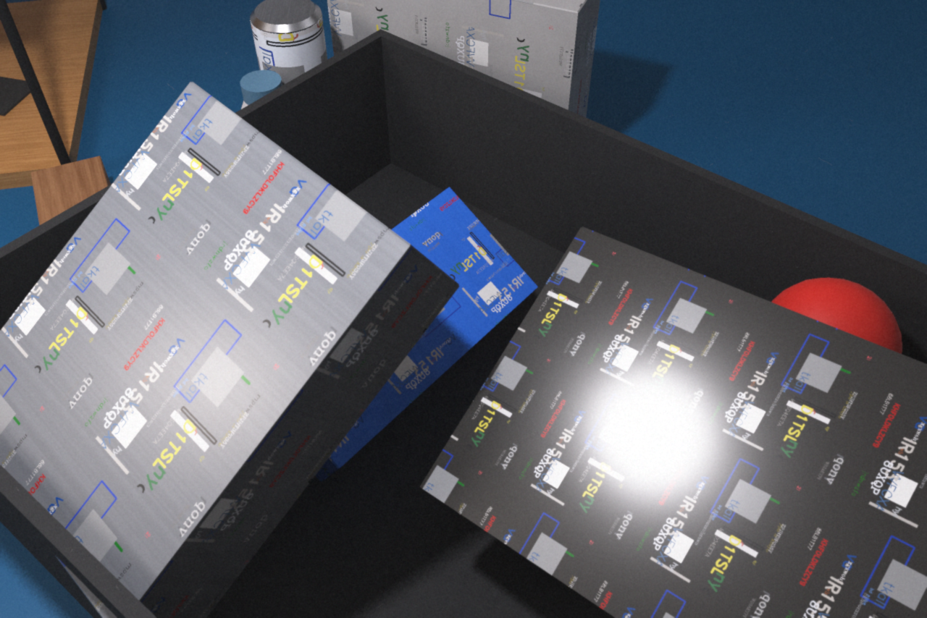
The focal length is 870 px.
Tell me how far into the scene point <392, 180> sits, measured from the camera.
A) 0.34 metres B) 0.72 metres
B) 0.72 metres
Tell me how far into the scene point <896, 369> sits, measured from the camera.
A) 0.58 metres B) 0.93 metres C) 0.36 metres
C) 0.36 metres
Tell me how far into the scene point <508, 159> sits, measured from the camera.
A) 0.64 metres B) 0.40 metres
A) 0.64 metres
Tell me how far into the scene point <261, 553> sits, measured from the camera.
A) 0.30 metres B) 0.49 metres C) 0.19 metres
B) 0.49 metres
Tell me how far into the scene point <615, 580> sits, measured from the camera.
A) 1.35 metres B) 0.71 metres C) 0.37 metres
C) 0.37 metres
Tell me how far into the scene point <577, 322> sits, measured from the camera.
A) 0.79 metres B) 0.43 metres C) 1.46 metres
B) 0.43 metres
